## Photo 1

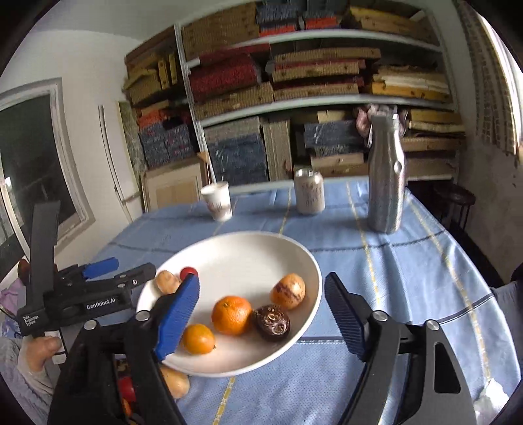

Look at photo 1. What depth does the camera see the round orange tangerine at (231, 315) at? Depth: 19.4 cm.
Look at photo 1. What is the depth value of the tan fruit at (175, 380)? 14.1 cm or so.
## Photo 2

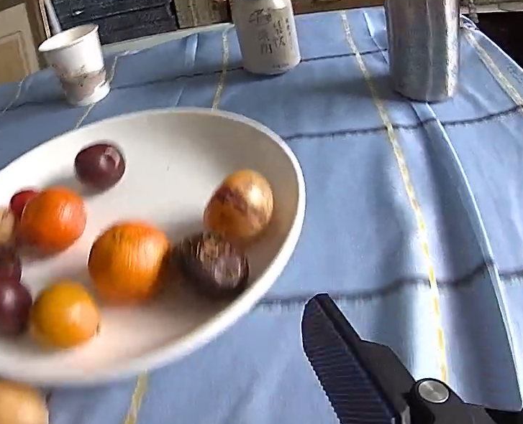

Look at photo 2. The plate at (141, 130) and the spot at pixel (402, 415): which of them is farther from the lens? The farther one is the plate at (141, 130).
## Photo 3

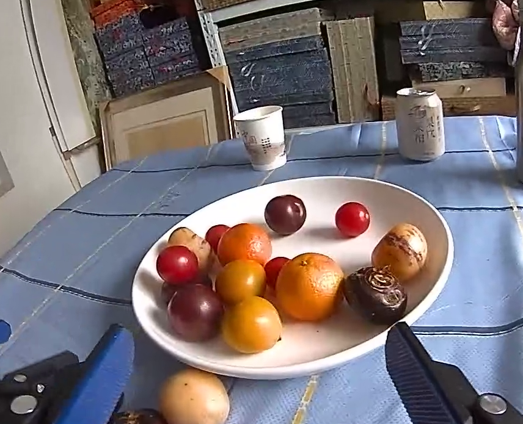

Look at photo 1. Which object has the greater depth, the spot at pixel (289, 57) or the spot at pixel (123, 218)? The spot at pixel (123, 218) is deeper.
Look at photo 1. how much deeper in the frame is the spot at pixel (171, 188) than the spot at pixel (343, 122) The spot at pixel (171, 188) sits 29.3 cm further back.
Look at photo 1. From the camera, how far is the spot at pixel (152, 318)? It's about 6.6 cm away.
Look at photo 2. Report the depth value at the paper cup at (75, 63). Roughly 45.1 cm from the viewpoint.
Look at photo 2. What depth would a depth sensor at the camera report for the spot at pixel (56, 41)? I'd say 46.1 cm.
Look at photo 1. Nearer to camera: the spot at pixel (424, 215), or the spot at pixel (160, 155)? Should be the spot at pixel (424, 215).
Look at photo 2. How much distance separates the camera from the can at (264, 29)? About 43.0 cm from the camera.
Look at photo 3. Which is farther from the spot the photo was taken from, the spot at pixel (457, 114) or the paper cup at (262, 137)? The spot at pixel (457, 114) is further away.
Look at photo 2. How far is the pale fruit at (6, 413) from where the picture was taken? I'd say 17.0 cm.
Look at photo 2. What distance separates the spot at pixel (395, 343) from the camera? Roughly 21.2 cm from the viewpoint.
